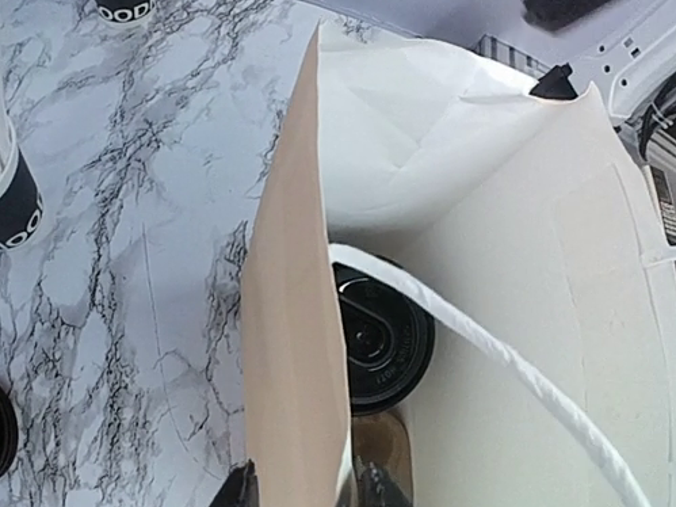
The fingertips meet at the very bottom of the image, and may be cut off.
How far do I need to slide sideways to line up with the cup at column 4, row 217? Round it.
left 22 cm
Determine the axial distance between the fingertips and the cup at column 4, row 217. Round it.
20 cm
